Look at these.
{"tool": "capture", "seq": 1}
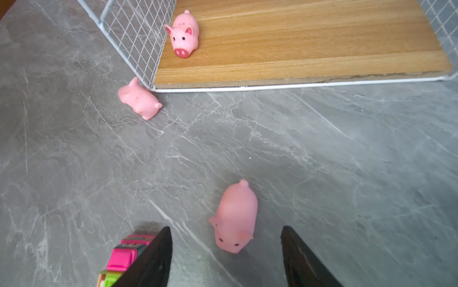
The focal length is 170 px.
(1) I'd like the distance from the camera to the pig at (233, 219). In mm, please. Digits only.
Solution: 123
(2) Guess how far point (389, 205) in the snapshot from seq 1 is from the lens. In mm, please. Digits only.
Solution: 135
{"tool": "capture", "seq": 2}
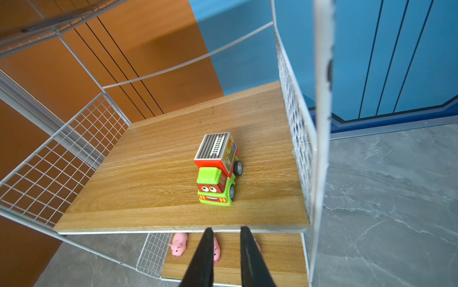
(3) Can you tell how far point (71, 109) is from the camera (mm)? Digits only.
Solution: 547
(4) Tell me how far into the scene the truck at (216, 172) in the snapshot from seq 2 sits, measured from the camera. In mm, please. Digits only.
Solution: 134
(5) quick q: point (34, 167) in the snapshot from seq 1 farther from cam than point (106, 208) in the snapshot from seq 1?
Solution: Yes.
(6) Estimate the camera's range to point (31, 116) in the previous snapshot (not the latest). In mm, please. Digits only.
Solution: 228
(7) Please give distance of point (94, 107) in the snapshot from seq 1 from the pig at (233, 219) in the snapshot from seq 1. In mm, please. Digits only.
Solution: 222
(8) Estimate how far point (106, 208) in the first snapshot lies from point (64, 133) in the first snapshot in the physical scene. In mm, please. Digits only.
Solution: 118
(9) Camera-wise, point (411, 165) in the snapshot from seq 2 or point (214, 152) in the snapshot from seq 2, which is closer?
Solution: point (214, 152) in the snapshot from seq 2
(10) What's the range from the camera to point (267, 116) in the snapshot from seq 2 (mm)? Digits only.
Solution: 203
